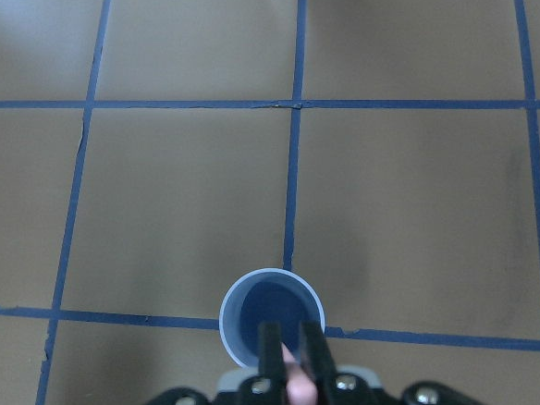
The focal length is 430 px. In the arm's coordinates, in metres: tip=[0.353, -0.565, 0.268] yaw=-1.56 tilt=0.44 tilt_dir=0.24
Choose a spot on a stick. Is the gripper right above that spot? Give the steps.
Stick: pixel (300, 396)
Where the gripper would land: (304, 340)
Gap right in the picture ≈ 0.005 m
Gap up in the picture ≈ -0.012 m
Picture right, in the arm's axes = (cos(yaw), sin(yaw)) = (cos(-1.56), sin(-1.56)) = (0.011, -1.000)
Picture up, in the arm's axes = (-sin(yaw), cos(yaw)) = (1.000, 0.011)
Move = gap right × picture right + gap up × picture up = 0.005 × (0.011, -1.000) + (-0.012) × (1.000, 0.011) = (-0.012, -0.005) m
Goal = tip + move = (0.353, -0.565) + (-0.012, -0.005) = (0.341, -0.570) m
Length of the move = √((-0.012)² + (-0.005)²) = 0.013 m
Lined up (within 0.02 m)? 0.013 < 0.02, so yes
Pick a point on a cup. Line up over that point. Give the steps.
Cup: pixel (250, 316)
Where the gripper would land: (304, 340)
Gap right in the picture ≈ -0.048 m
Gap up in the picture ≈ 0.023 m
Picture right, in the arm's axes = (cos(yaw), sin(yaw)) = (cos(-1.56), sin(-1.56)) = (0.011, -1.000)
Picture up, in the arm's axes = (-sin(yaw), cos(yaw)) = (1.000, 0.011)
Move = gap right × picture right + gap up × picture up = -0.048 × (0.011, -1.000) + 0.023 × (1.000, 0.011) = (0.022, 0.048) m
Goal = tip + move = (0.353, -0.565) + (0.022, 0.048) = (0.375, -0.517) m
Length of the move = √(0.022² + 0.048²) = 0.053 m
Lined up already (within 0.02 m)? 0.053 ≥ 0.02, so no
